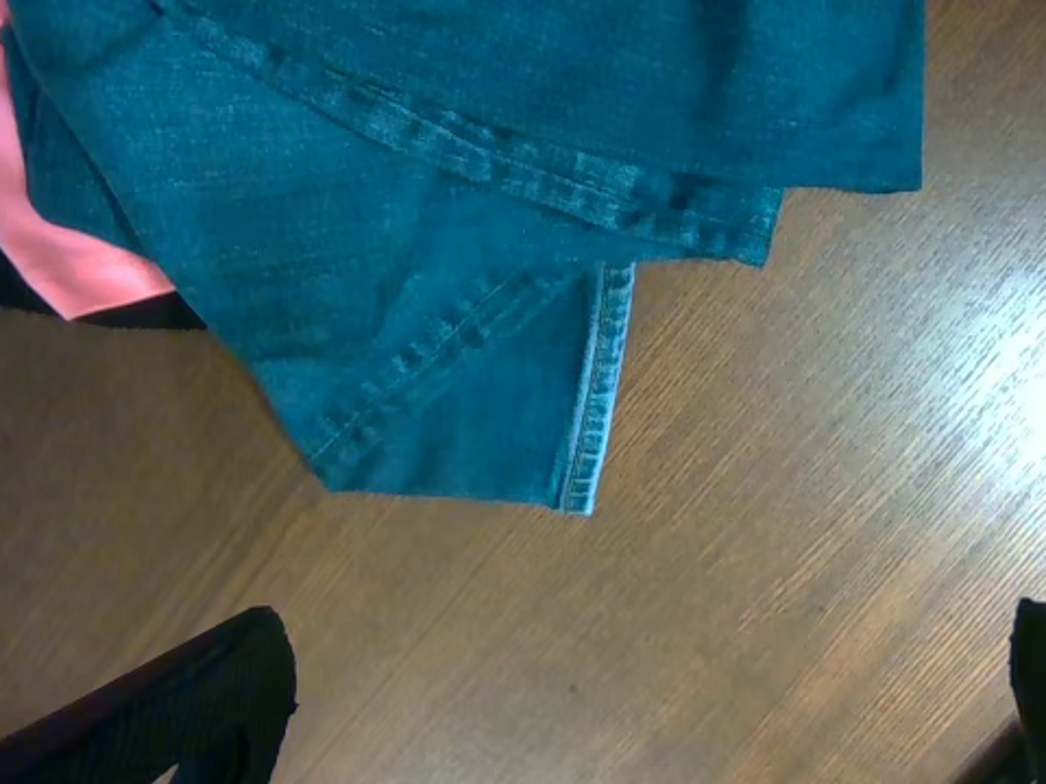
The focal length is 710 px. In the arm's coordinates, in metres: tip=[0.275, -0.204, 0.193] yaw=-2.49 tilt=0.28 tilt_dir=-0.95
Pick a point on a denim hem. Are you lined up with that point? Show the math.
Denim hem: pixel (617, 273)
Spot straight below the gripper: (625, 401)
Offset right in the image ~ -0.003 m
Offset up in the image ~ 0.052 m
Image right, in the arm's axes = (cos(yaw), sin(yaw)) = (cos(-2.49), sin(-2.49)) = (-0.795, -0.606)
Image up, in the arm's axes = (-sin(yaw), cos(yaw)) = (0.606, -0.795)
Move = offset right * image right + offset up * image up = -0.003 * (-0.795, -0.606) + 0.052 * (0.606, -0.795) = (0.034, -0.040) m
Target = tip + move = (0.275, -0.204) + (0.034, -0.040) = (0.309, -0.244) m
Distance to move = sqrt(0.034**2 + (-0.040)**2) = 0.052 m
Lined up (within 0.02 m)? 0.052 >= 0.02, so no
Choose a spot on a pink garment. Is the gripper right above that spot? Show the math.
Pink garment: pixel (90, 279)
Spot straight below the gripper: (625, 401)
Offset right in the image ~ -0.181 m
Offset up in the image ~ 0.049 m
Image right, in the arm's axes = (cos(yaw), sin(yaw)) = (cos(-2.49), sin(-2.49)) = (-0.795, -0.606)
Image up, in the arm's axes = (-sin(yaw), cos(yaw)) = (0.606, -0.795)
Move = offset right * image right + offset up * image up = -0.181 * (-0.795, -0.606) + 0.049 * (0.606, -0.795) = (0.174, 0.071) m
Target = tip + move = (0.275, -0.204) + (0.174, 0.071) = (0.449, -0.133) m
Distance to move = sqrt(0.174**2 + 0.071**2) = 0.188 m
Lined up (within 0.02 m)? 0.188 >= 0.02, so no
